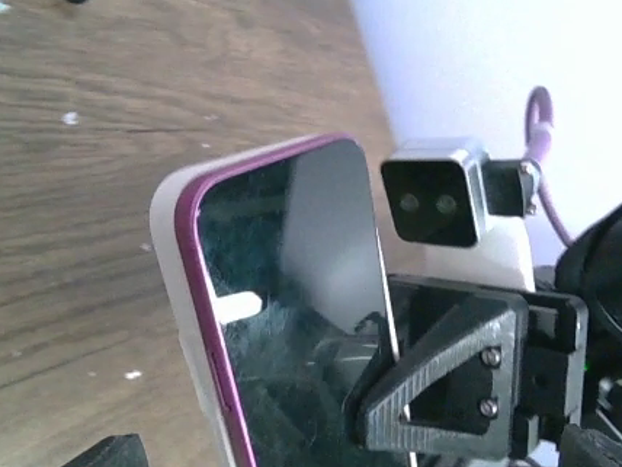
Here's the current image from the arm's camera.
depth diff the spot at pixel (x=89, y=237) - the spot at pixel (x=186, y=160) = -8.2 cm
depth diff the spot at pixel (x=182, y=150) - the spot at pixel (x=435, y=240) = 16.2 cm
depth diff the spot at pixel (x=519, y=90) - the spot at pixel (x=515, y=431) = 46.4 cm
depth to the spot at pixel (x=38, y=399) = 27.8 cm
